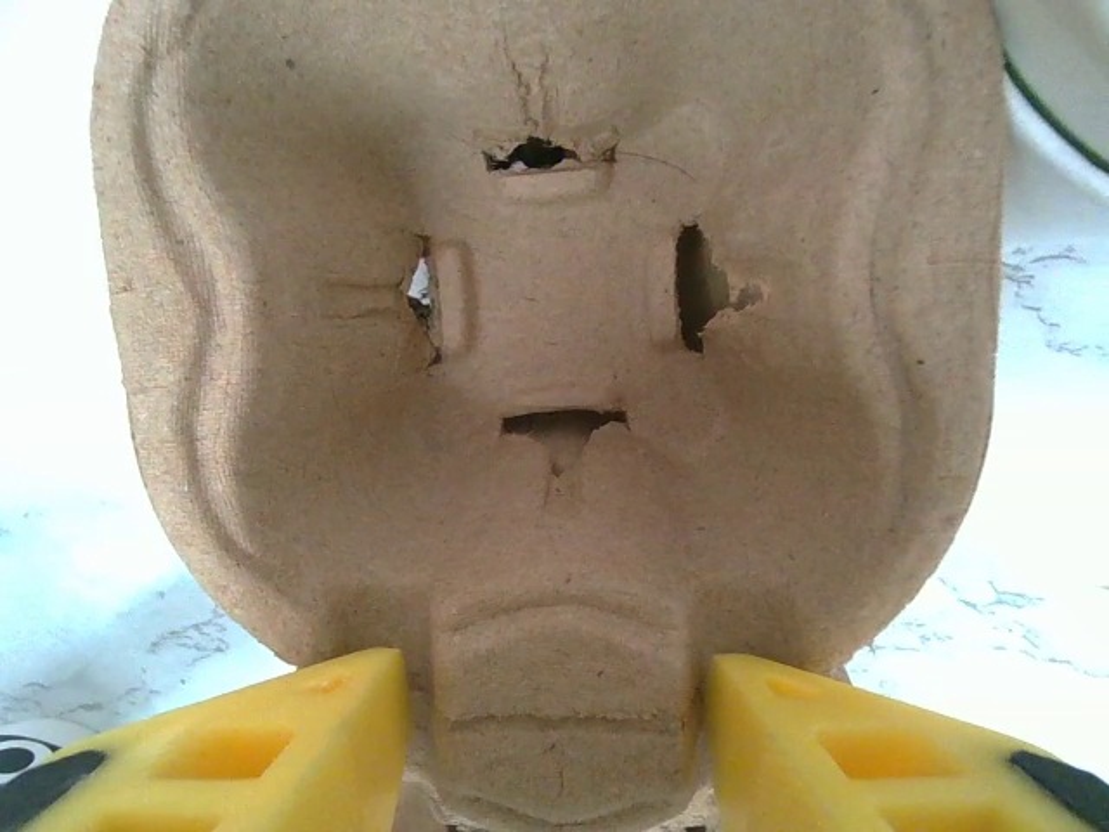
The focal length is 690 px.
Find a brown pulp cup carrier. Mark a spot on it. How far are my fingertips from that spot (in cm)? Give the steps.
Where the fingertips would meet: pixel (557, 681), depth ≈ 9.3 cm
Brown pulp cup carrier: pixel (676, 425), depth ≈ 12.3 cm
Ahead = object depth - fingertip depth = 12.3 - 9.3 = 3.0 cm
Right of the fingertips ≈ 2.2 cm
Down from the fingertips ≈ -3.5 cm
Straight-line distance = √(ahead² + right² + down²) = √(3.0² + 2.2² + (-3.5)²) = 5.1 cm
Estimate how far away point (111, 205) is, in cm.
8.2
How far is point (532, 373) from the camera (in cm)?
13.2
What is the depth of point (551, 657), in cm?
8.9
